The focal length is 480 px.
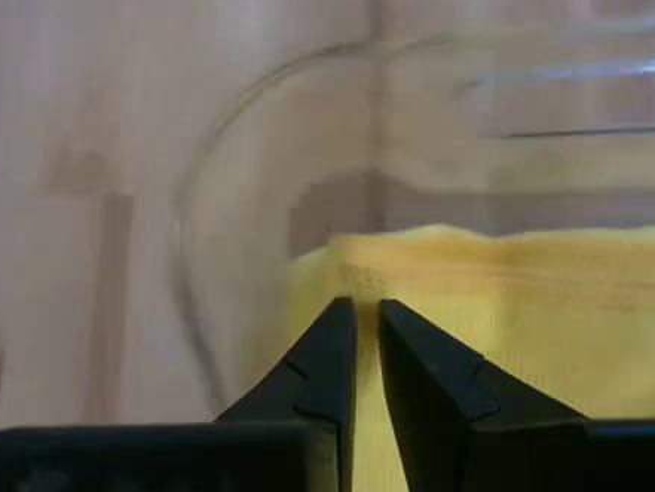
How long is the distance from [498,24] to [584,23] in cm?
3.3

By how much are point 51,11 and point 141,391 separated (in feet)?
0.501

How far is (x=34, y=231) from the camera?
0.592 feet

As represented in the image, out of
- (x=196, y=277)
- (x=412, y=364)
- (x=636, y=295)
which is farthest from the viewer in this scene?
(x=196, y=277)

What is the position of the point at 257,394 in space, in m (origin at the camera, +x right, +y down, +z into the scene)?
(-0.009, 0.019, 0.064)

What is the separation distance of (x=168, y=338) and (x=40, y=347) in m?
0.047

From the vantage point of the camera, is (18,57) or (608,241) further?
(18,57)

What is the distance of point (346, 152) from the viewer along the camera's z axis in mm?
180

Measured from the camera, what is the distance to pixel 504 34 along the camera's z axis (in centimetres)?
18.2

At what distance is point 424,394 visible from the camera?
7.6cm

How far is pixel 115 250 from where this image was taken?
17.9cm

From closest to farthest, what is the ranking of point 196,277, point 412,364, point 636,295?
1. point 412,364
2. point 636,295
3. point 196,277

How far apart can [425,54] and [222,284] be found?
0.116 meters

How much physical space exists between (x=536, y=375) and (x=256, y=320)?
94mm

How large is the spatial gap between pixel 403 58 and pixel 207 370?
0.447 feet

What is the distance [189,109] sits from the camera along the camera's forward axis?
18.3 centimetres

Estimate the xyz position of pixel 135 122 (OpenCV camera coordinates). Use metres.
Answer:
(-0.073, -0.047, 0.184)

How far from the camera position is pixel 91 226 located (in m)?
0.180

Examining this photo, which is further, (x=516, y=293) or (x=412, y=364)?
(x=516, y=293)

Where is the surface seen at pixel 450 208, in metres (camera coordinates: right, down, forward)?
(0.045, -0.014, 0.176)

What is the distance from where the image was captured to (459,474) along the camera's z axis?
6.4cm

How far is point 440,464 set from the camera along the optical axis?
0.071 m

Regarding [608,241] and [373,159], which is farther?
[373,159]
